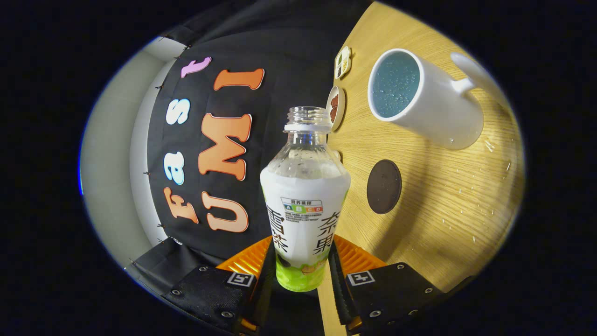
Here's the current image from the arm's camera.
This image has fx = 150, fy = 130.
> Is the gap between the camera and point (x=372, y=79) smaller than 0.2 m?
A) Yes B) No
A) Yes
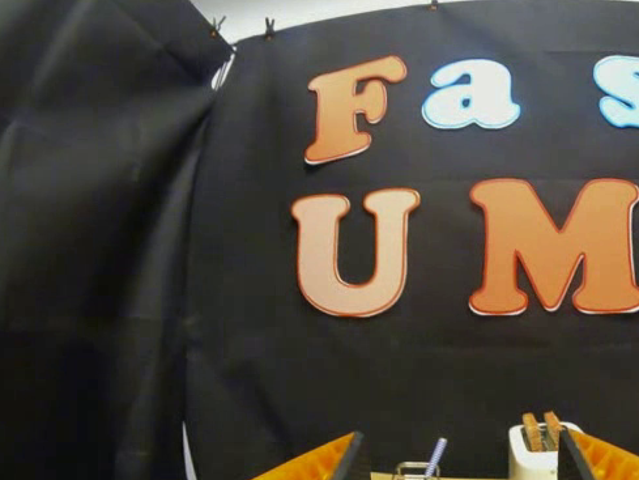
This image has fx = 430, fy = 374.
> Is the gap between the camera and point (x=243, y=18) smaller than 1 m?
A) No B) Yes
A) No
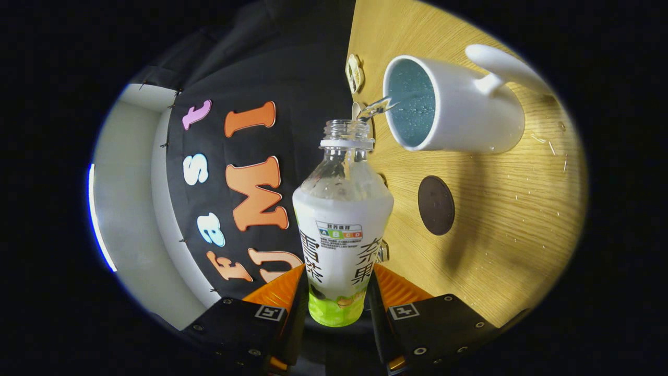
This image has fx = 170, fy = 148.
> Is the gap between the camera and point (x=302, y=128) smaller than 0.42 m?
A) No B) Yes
A) No
